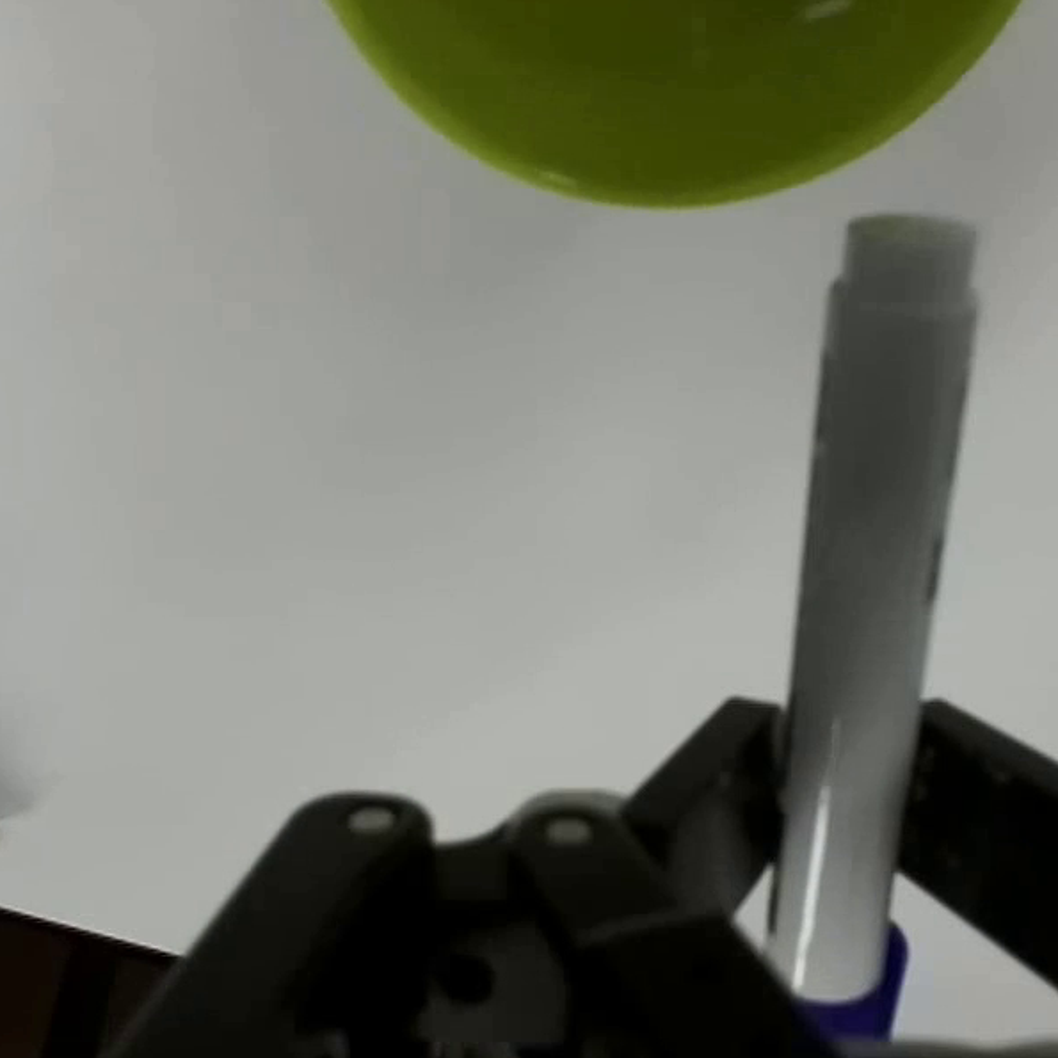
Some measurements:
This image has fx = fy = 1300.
Q1. open gripper how much for the blue pen?
A1. 15mm.

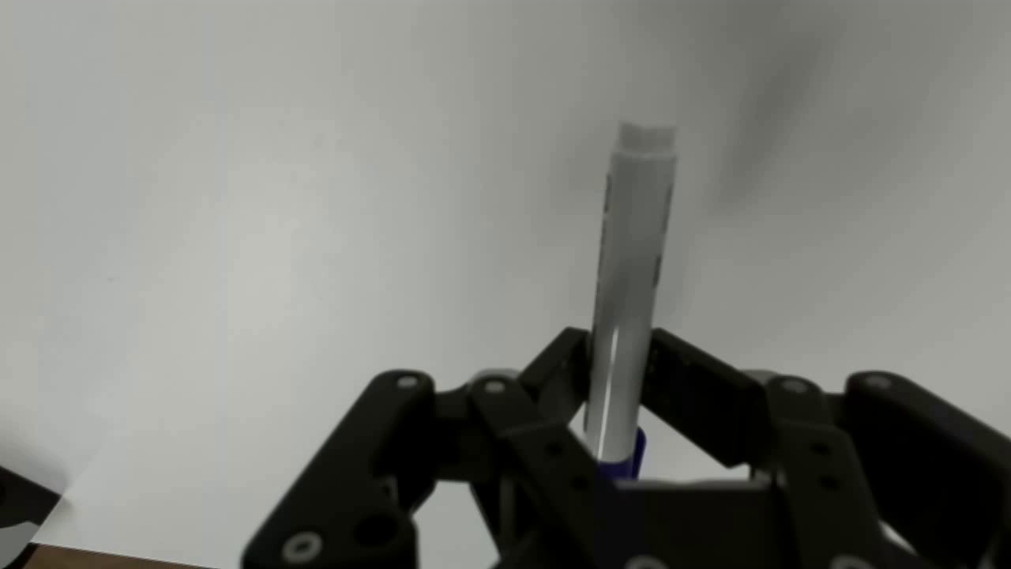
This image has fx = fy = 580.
Q2. open gripper how much for the slender pen?
A2. 15mm.

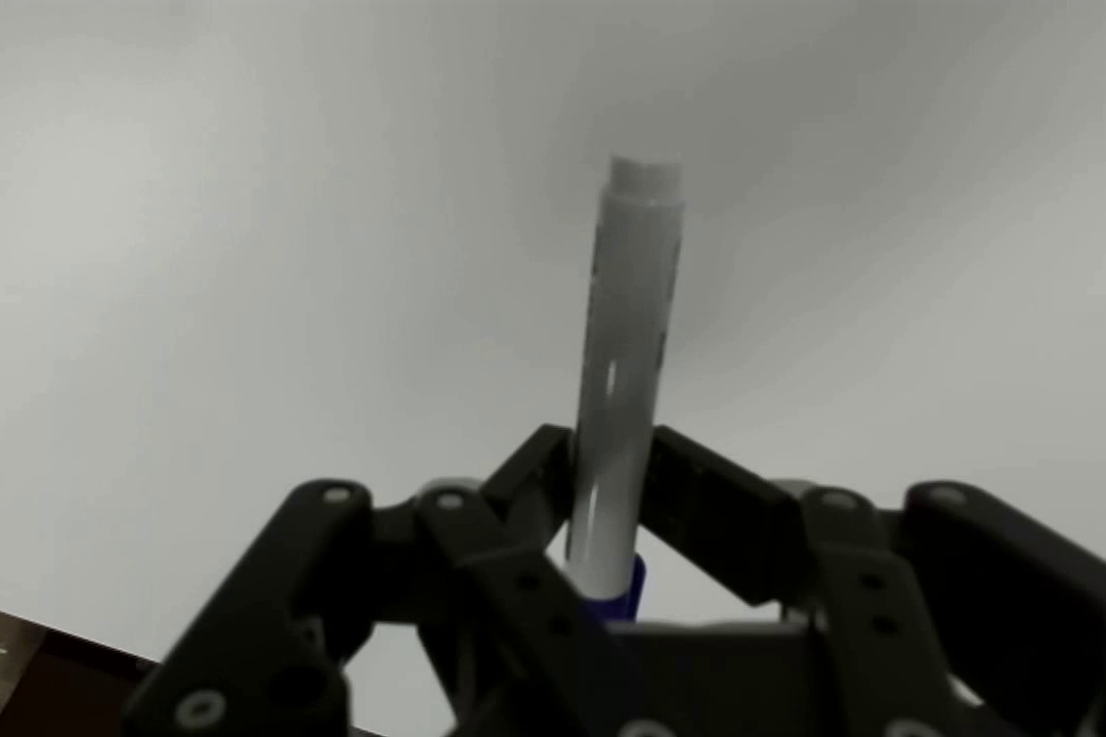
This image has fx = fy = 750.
Q3. open gripper how much for the pen?
A3. 16mm.

